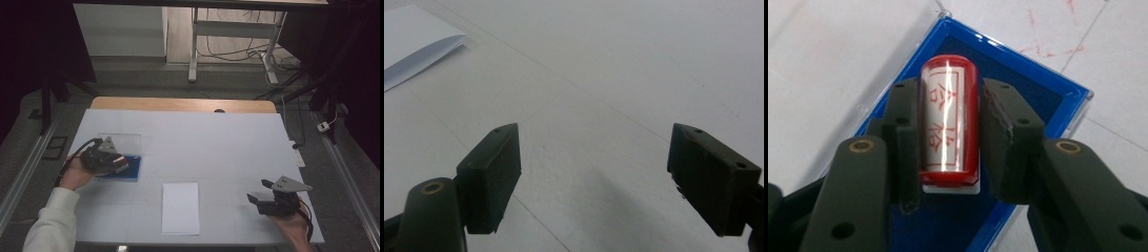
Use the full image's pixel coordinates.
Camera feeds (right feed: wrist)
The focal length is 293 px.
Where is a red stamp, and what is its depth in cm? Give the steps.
Location: (950, 121)
Endpoints: (948, 55), (948, 192)
Span in pixels = 192 - 55 = 137 px
Real span ~ 5.1 cm
Distance from the camera = focal length * real span / span in pixels = 293 * 5.1 / 137 = 10.9 cm
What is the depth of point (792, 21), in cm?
19.0
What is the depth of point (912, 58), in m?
0.15
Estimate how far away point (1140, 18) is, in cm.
15.4
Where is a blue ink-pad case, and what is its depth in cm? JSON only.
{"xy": [1039, 98], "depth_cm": 13.8}
